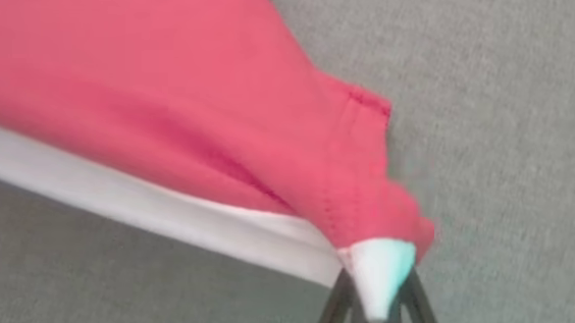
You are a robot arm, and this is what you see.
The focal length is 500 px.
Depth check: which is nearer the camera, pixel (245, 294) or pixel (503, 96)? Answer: pixel (245, 294)
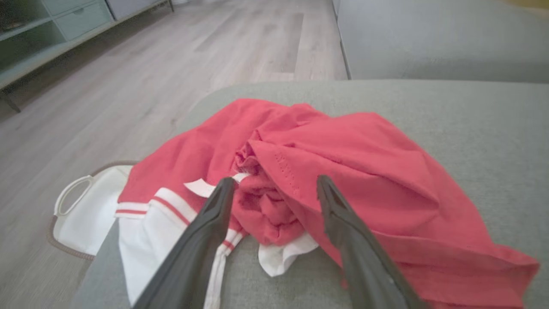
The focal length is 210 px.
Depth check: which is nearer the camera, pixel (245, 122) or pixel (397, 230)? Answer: pixel (397, 230)
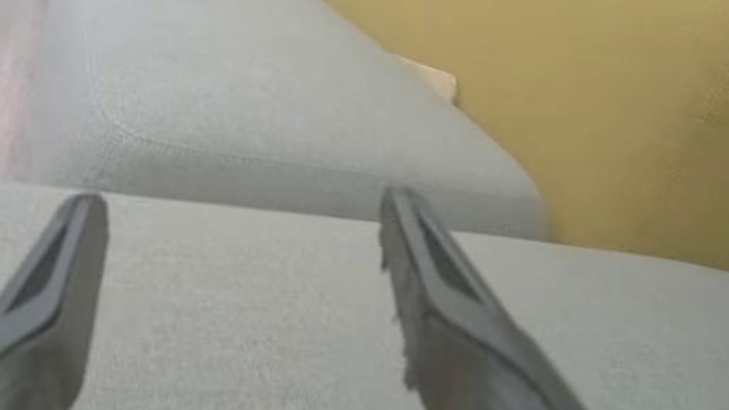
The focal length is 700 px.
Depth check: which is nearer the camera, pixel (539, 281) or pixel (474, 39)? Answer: pixel (539, 281)
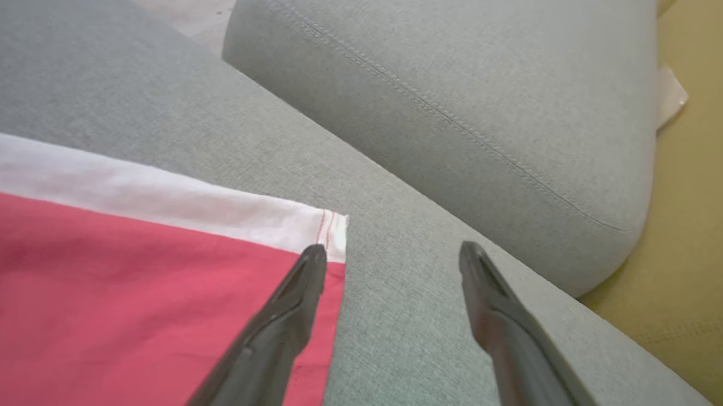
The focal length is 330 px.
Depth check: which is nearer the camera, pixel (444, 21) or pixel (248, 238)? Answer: pixel (248, 238)
